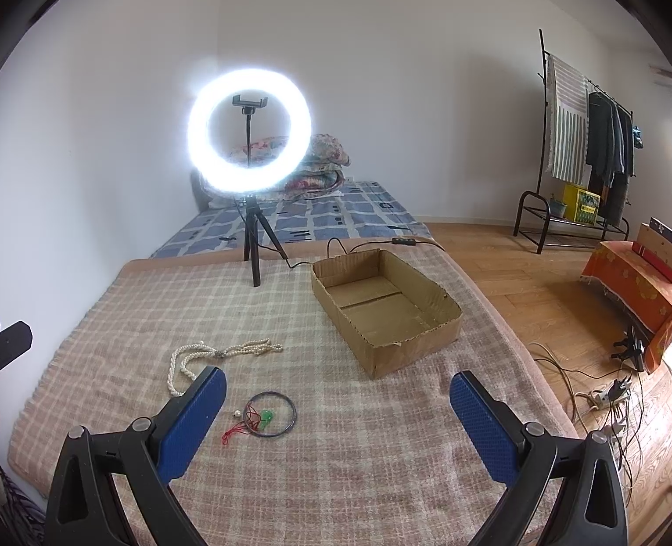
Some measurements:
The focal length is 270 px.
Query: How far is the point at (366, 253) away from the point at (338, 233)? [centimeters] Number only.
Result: 33.0
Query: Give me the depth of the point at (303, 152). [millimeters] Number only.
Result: 515
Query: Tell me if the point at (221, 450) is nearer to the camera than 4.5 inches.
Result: no
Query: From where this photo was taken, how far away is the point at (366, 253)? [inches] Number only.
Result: 22.4
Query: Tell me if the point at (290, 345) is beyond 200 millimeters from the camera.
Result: yes
